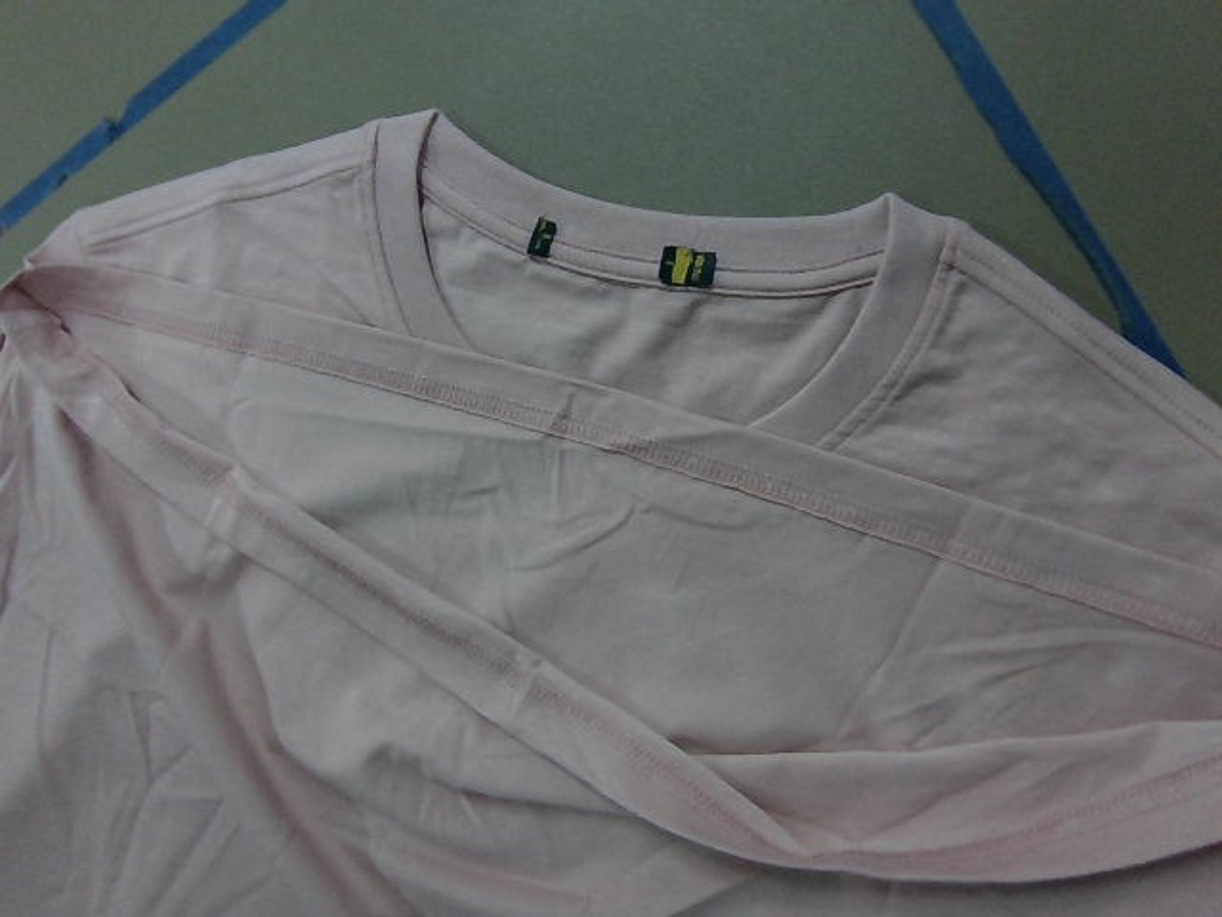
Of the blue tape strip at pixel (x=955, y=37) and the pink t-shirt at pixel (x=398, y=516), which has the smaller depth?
The blue tape strip.
